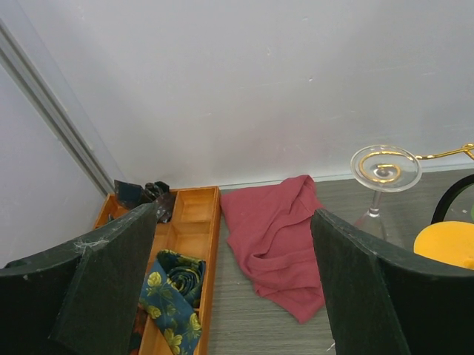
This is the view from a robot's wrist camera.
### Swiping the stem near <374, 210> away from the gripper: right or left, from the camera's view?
Right

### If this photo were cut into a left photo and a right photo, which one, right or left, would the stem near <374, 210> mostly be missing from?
Left

